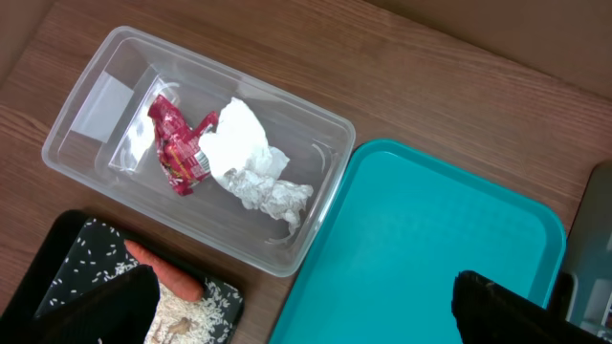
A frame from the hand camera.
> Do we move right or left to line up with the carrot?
The side of the gripper that the carrot is on is the left.
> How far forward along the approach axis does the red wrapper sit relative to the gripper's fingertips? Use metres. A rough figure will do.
Counting only the direction the gripper points, the red wrapper is ahead of the jaw tips by 0.30 m.
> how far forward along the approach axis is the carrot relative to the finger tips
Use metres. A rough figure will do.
The gripper's remaining advance to be level with the carrot is 0.22 m.
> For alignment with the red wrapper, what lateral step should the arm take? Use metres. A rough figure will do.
Relative to the jaws, the side-to-side position of the red wrapper is 0.16 m left.
